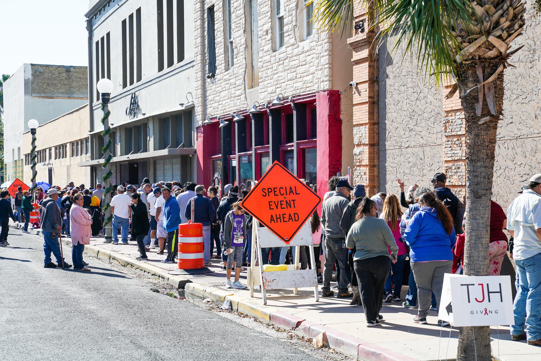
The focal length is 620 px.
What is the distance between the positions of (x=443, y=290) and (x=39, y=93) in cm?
6098

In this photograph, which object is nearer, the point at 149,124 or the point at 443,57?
the point at 443,57

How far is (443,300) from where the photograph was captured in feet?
21.6

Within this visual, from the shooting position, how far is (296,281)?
10464 mm

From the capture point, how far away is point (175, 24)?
25.6 m

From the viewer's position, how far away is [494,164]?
417 inches

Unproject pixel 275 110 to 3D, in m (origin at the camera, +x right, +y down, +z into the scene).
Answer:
(0.15, -2.07, 18.39)

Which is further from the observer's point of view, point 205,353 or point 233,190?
point 233,190

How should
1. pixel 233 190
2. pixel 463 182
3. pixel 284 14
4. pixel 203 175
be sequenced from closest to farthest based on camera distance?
pixel 463 182
pixel 233 190
pixel 284 14
pixel 203 175

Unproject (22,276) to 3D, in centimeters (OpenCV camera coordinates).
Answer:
(-546, 211, 1372)

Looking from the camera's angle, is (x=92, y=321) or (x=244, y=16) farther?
(x=244, y=16)

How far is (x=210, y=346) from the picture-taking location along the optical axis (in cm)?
762

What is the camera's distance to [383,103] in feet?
45.8

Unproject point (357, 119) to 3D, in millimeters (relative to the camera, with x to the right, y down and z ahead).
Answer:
(2031, -1417, 14629)

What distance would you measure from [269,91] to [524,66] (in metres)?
9.36

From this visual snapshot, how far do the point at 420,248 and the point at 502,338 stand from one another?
1585 millimetres

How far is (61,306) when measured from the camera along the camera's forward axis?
10170mm

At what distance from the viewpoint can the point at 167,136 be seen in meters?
27.5

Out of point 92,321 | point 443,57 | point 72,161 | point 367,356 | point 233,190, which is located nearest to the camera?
point 443,57

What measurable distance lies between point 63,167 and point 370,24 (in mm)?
35865

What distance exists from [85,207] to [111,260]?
17.7 feet

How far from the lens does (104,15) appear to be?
3513cm

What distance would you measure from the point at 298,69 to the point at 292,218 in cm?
725
